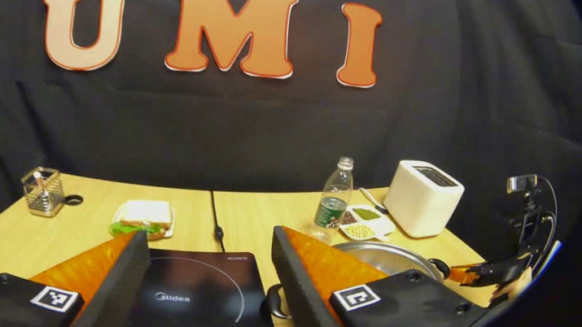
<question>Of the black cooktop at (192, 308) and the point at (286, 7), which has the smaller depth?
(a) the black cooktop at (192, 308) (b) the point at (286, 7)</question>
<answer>(a)</answer>
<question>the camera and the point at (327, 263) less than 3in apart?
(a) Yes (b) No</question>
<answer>(b)</answer>
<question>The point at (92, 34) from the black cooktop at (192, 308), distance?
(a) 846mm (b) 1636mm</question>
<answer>(a)</answer>
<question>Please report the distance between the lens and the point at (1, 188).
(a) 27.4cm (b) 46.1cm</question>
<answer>(b)</answer>
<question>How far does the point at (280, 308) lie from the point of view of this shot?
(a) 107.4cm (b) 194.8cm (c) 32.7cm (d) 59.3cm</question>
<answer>(c)</answer>
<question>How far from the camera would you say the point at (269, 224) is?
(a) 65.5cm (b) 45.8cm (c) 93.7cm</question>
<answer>(a)</answer>
